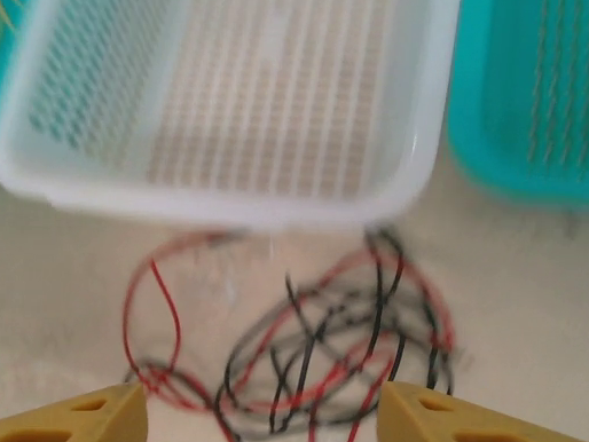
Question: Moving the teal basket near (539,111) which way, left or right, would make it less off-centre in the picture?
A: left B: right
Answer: A

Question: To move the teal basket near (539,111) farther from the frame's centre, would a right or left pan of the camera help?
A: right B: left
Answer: B

